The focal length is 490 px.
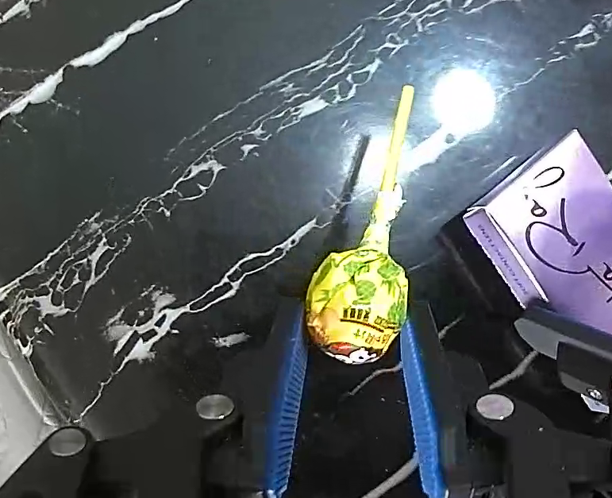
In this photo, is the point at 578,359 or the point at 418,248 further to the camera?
the point at 418,248

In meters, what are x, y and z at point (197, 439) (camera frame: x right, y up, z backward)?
(-0.018, -0.032, -0.075)

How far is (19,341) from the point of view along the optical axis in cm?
14.8

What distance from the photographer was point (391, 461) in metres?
0.16

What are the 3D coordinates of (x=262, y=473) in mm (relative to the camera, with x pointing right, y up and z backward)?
(-7, -36, -72)

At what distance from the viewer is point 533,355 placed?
0.16 metres

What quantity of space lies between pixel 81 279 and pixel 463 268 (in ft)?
0.42

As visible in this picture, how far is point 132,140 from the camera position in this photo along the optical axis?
0.15m

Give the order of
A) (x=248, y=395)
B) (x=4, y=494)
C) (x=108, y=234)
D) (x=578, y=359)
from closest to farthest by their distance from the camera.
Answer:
1. (x=4, y=494)
2. (x=248, y=395)
3. (x=578, y=359)
4. (x=108, y=234)

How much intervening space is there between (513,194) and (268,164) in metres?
0.08

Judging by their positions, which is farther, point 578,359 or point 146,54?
point 146,54

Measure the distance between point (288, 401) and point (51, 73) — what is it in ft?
0.46

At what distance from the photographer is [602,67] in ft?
0.57

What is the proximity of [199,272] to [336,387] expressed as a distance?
5.8 cm

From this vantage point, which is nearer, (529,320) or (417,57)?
(529,320)

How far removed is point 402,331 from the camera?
116 millimetres

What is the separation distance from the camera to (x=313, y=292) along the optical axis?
11.7cm

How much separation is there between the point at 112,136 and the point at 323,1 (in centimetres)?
9.0

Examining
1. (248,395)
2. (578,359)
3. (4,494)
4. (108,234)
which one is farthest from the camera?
(108,234)

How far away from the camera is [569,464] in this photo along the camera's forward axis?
2.65 inches

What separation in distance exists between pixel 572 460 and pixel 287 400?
5.4 centimetres

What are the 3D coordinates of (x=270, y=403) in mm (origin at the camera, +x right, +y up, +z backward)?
(-7, -28, -85)

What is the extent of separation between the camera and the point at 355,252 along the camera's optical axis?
11.7 centimetres
